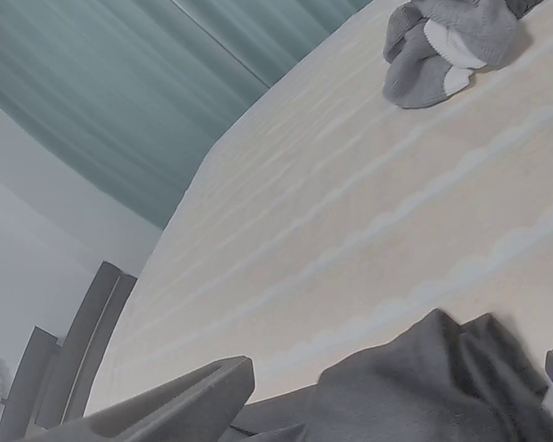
**Please compute the straight-line distance between the spot at pixel 281,359 and the spot at pixel 119,46. [cm] Answer in a sentence.**
A string stretched from the spot at pixel 281,359 to the spot at pixel 119,46 would measure 195 cm.

**the depth at the spot at pixel 118,298? [cm] Answer in a sentence.**
The distance from the camera to the spot at pixel 118,298 is 235 cm.

**Who's closer to the camera, the spot at pixel 211,385 or the spot at pixel 119,46? Answer in a sentence.**
Depth-wise, of the spot at pixel 211,385 and the spot at pixel 119,46, the nearer is the spot at pixel 211,385.

**Compute the norm of the vector from the spot at pixel 124,210 to the spot at pixel 516,85. [cm] Answer in a sentence.**
The segment joining the spot at pixel 124,210 and the spot at pixel 516,85 has a length of 276 cm.

**i need the depth for the spot at pixel 516,85
[cm] Answer in a sentence.**
The camera sees the spot at pixel 516,85 at a depth of 19 cm.

**How far is the spot at pixel 281,359 from me, looking through this camera? [cm] Answer in a sentence.**
The depth of the spot at pixel 281,359 is 26 cm.

**For my depth test, please say which of the spot at pixel 530,333 and the spot at pixel 124,210 is the farther object. Answer in a sentence.**
Between the spot at pixel 530,333 and the spot at pixel 124,210, the more distant from the lens is the spot at pixel 124,210.

